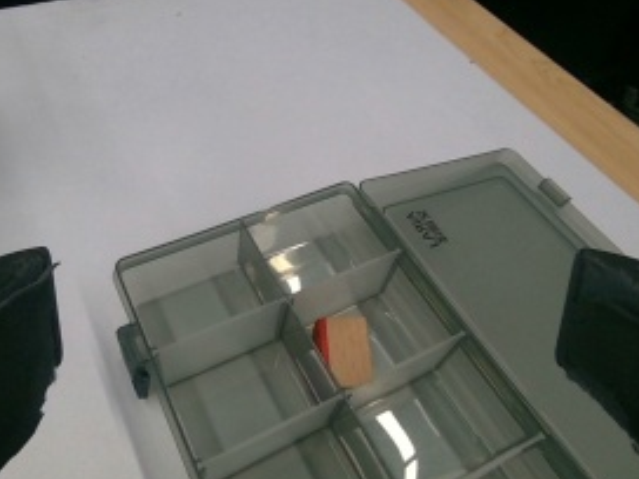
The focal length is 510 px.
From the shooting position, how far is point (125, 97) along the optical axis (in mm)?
349

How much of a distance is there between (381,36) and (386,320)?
270mm

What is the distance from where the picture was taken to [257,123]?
0.354 m

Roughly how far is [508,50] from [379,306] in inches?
12.65

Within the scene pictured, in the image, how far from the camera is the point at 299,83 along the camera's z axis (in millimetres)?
386

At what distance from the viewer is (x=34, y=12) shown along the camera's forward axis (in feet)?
1.274

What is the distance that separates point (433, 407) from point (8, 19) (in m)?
0.415

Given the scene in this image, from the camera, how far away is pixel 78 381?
0.758ft

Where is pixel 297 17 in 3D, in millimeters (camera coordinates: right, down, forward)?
(-20, -192, 438)

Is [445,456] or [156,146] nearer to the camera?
[445,456]

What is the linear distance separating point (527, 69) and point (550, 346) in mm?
286

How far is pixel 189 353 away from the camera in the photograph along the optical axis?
0.220 meters

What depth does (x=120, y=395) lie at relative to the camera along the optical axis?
0.231 metres

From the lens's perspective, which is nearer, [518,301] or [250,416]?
[250,416]

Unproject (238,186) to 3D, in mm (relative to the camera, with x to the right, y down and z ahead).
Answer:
(-52, -33, 318)

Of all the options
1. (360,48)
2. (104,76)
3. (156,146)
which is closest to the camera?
(156,146)

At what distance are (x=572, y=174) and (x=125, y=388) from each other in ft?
1.044

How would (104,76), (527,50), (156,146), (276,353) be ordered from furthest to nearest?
(527,50) → (104,76) → (156,146) → (276,353)

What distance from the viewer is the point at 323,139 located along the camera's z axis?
1.163 ft

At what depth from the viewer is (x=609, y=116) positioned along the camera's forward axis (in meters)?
0.447

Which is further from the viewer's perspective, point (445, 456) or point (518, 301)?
point (518, 301)

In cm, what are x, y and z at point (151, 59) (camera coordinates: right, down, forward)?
(-12.9, -13.8, 37.7)

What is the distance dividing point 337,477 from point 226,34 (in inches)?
13.33
